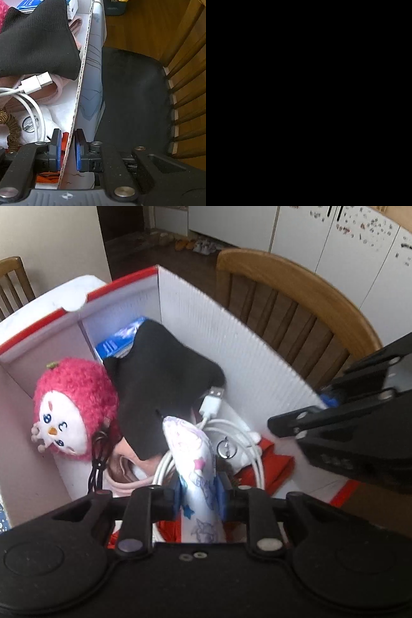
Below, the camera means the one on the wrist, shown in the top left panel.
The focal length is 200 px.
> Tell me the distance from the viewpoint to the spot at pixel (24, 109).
approx. 20.5 cm
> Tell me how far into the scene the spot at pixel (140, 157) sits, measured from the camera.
approx. 8.6 cm
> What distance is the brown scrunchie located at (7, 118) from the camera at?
approx. 19.1 cm
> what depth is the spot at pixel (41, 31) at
approx. 18.0 cm
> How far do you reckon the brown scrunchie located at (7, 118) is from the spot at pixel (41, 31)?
approx. 9.9 cm
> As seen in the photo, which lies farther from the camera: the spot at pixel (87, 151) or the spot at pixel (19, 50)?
the spot at pixel (19, 50)
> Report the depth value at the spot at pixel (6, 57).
approx. 16.6 cm
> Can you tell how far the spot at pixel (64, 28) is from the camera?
approx. 19.2 cm
